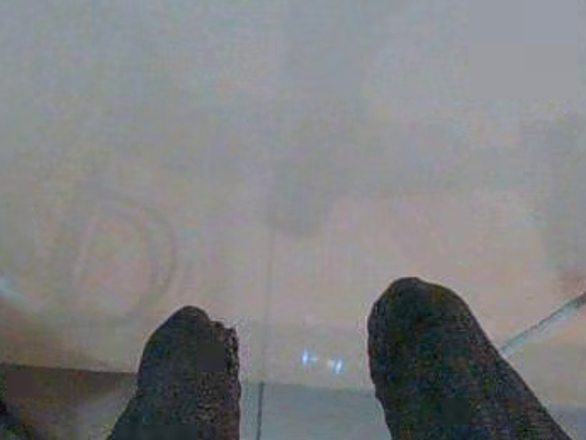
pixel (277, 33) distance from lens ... 6 inches
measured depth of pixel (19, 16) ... 6 inches
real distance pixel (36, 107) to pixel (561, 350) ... 12 inches
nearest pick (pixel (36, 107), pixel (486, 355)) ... pixel (486, 355)
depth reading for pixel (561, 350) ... 15 inches
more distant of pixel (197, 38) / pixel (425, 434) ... pixel (197, 38)
